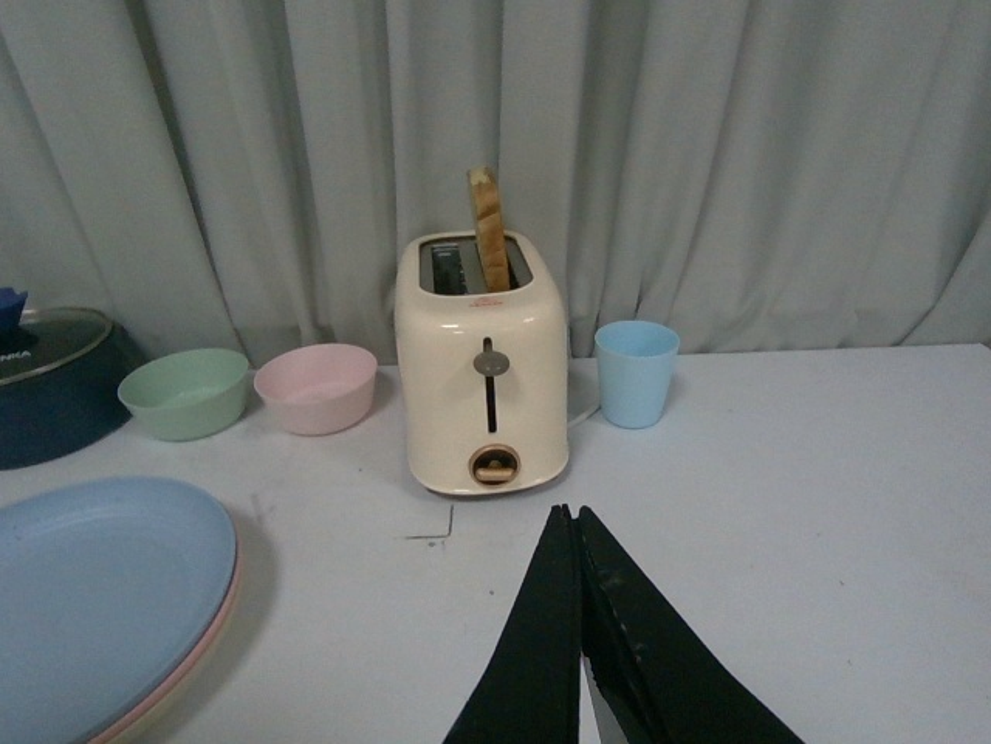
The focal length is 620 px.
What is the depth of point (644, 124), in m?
0.544
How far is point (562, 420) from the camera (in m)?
0.486
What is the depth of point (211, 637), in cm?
34.7
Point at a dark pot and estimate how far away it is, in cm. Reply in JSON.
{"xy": [67, 360], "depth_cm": 54.5}
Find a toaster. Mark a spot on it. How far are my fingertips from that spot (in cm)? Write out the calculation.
Where the fingertips would meet: pixel (544, 518), depth: about 10.0 cm
Toaster: pixel (483, 355), depth: about 41.4 cm
Forward = object depth - fingertip depth = 41.4 - 10.0 = 31.4 cm
Right of the fingertips: about -1.6 cm
Down from the fingertips: about -3.8 cm
Straight-line distance = sqrt(forward^2 + right^2 + down^2) = sqrt(31.4^2 + (-1.6)^2 + (-3.8)^2) = 31.7 cm
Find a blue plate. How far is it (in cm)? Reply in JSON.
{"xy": [118, 564], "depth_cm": 43.7}
